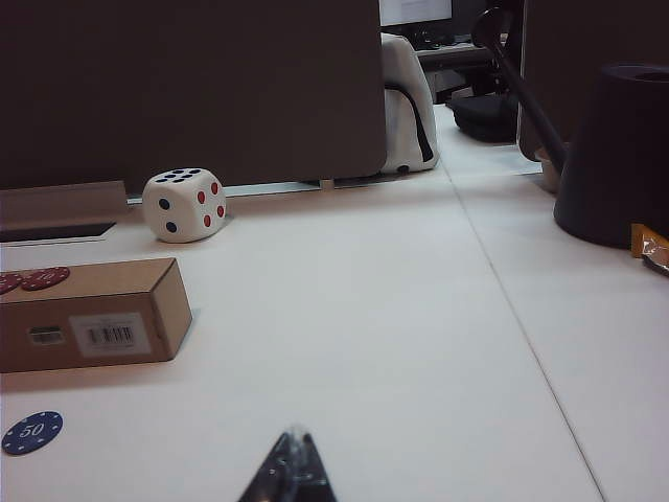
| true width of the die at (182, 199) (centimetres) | 10.6 |
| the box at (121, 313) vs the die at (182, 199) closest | box |
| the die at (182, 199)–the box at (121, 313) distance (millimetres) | 250 |
